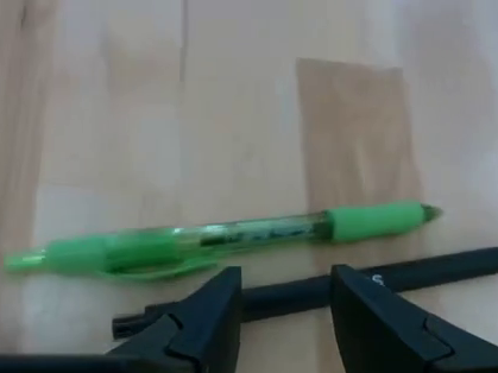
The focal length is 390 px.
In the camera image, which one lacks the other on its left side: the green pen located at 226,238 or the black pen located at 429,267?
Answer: The green pen.
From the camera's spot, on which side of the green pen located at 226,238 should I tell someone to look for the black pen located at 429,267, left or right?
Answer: Right.
